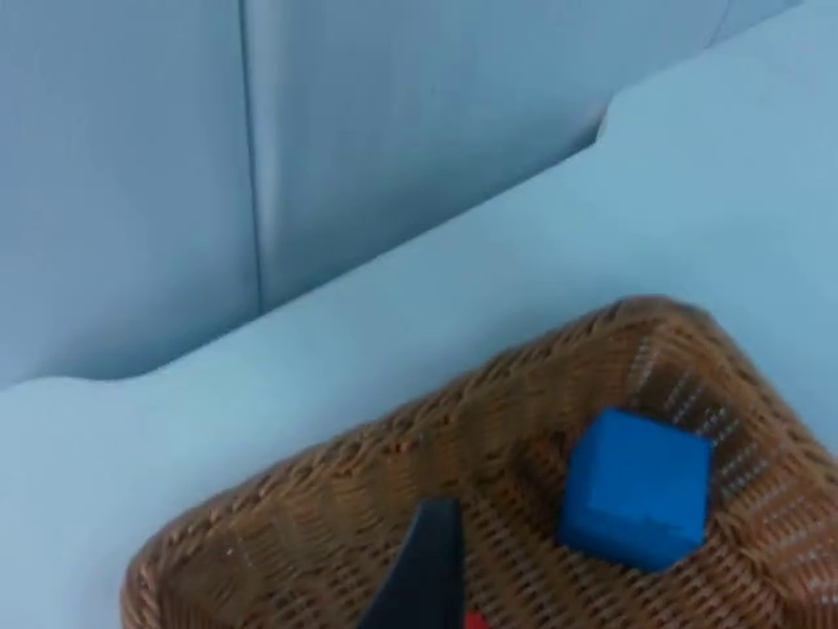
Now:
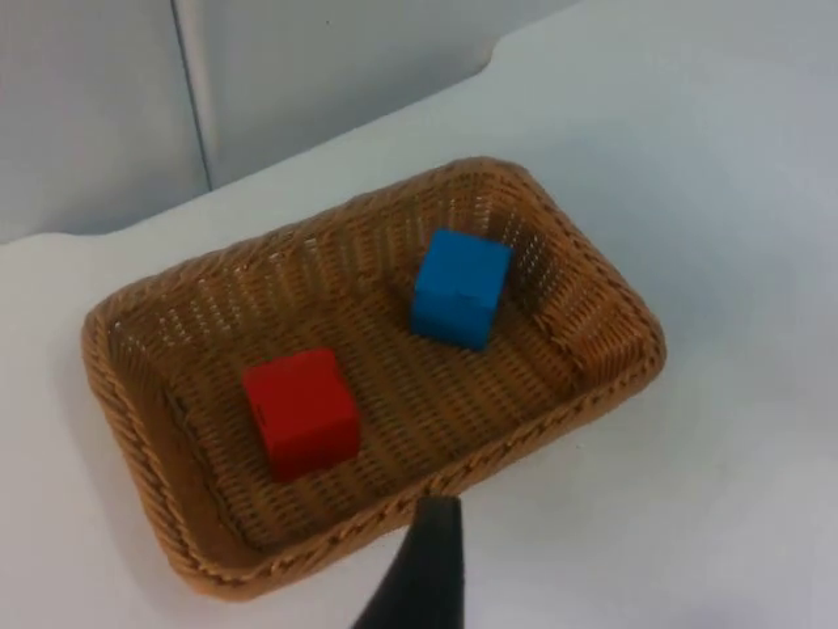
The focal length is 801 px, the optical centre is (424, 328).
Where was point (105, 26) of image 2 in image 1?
[152, 119]
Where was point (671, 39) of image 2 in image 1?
[811, 107]
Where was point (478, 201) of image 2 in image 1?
[640, 351]
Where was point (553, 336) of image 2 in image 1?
[742, 546]
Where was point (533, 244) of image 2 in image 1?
[717, 417]
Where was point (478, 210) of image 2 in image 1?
[638, 362]
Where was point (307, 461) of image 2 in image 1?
out of view
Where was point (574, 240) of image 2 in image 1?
[788, 428]
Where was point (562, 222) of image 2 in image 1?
[770, 400]
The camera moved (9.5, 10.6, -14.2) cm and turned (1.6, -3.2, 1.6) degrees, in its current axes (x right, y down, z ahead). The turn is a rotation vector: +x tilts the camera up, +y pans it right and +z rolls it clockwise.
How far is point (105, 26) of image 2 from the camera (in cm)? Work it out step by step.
In image 1: (152, 119)
Lens distortion: small
With the camera's turn undone = (152, 119) rotated by (-1.6, 3.2, -1.6) degrees = (197, 153)
Shift in y = 153 - 26 = 127 px
Pixels from centre = 153 - 328 = -175 px
Depth = (focal length × move down - pixels from centre × move ahead) / shift = (801 × 10.6 - (-175) × (-14.2)) / 127 = (8490.6 - 2485) / 127 = 6005.6 / 127 = 47.3 cm
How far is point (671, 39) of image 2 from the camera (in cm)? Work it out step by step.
In image 1: (811, 107)
Lens distortion: small
With the camera's turn undone = (811, 107) rotated by (-1.6, 3.2, -1.6) degrees = (858, 113)
Shift in x = 858 - 671 = 187 px
Pixels from centre = 858 - 424 = 434 px
Depth = (focal length × move right - pixels from centre × move ahead) / shift = (801 × 9.5 - 434 × (-14.2)) / 187 = (7609.5 - (-6162.8)) / 187 = 13772.3 / 187 = 73.6 cm
